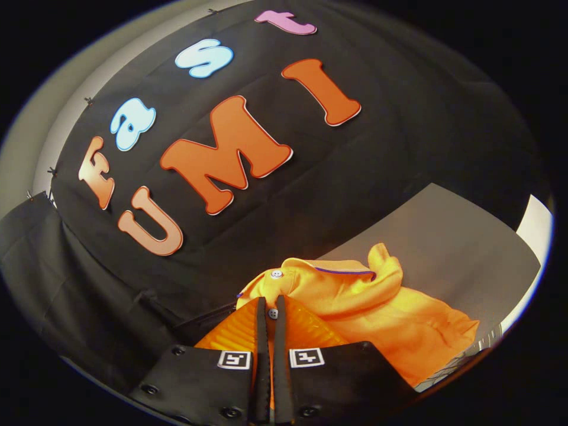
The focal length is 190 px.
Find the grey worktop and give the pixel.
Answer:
[455,248]

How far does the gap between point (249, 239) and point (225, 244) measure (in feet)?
0.32

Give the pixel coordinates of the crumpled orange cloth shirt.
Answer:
(360,307)

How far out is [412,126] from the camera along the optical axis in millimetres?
545

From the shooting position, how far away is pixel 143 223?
2.120ft

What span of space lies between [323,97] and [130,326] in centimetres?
139.9

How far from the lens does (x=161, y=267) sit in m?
0.75

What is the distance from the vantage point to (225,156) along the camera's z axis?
570 mm

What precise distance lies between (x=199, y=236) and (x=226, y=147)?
389mm

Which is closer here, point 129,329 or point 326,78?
point 326,78

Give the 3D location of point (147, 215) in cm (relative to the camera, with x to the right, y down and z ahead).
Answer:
(-54.0, 0.6, 63.1)

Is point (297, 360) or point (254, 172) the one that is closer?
point (297, 360)

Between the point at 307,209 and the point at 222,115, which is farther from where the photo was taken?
the point at 307,209

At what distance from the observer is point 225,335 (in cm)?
8.1

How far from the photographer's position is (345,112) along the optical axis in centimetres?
52.9

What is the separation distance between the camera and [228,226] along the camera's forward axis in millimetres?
676

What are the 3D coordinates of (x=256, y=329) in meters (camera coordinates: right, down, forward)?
(-0.015, 0.075, 0.090)

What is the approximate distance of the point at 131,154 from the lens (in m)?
0.53

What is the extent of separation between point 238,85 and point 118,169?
1.899 ft
